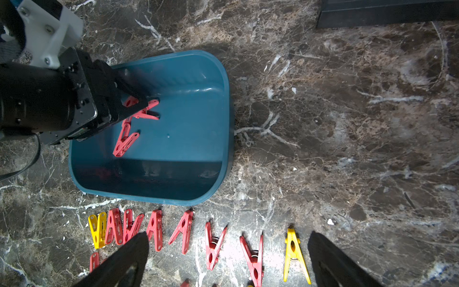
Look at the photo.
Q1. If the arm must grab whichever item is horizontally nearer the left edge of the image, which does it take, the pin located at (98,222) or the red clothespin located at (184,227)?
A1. the pin

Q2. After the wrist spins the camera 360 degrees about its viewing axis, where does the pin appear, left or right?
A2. left

